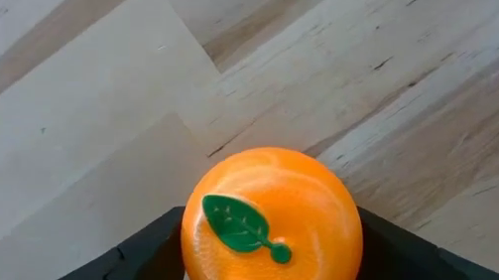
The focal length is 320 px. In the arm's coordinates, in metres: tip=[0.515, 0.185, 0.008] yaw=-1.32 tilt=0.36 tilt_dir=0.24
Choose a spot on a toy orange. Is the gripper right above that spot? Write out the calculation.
Toy orange: at (273, 229)
Spot straight below the gripper: (273, 224)
Offset right in the picture ≈ -0.002 m
Offset up in the picture ≈ 0.004 m
Picture right, in the arm's axes = (cos(yaw), sin(yaw)) = (cos(-1.32), sin(-1.32)) = (0.248, -0.969)
Picture up, in the arm's axes = (-sin(yaw), cos(yaw)) = (0.969, 0.248)
Move = offset right × picture right + offset up × picture up = -0.002 × (0.248, -0.969) + 0.004 × (0.969, 0.248) = (0.003, 0.003) m
Target = tip + move = (0.515, 0.185) + (0.003, 0.003) = (0.518, 0.188) m
Length of the move = √(0.003² + 0.003²) = 0.004 m
Lined up (within 0.02 m)? 0.004 < 0.02, so yes
